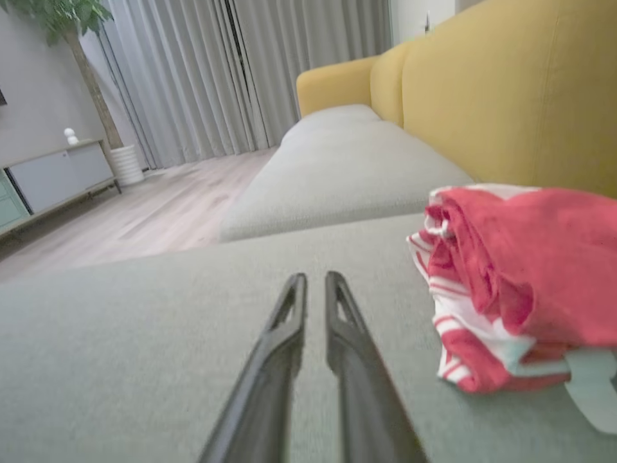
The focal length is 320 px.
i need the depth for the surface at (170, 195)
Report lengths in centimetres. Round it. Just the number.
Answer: 252
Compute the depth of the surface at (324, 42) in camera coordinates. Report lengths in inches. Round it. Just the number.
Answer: 130
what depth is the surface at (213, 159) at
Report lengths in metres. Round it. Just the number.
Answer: 3.70
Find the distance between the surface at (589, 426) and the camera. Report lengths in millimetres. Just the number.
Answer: 153
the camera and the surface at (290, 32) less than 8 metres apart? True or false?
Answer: true
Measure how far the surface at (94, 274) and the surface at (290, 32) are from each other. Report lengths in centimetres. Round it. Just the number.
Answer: 349
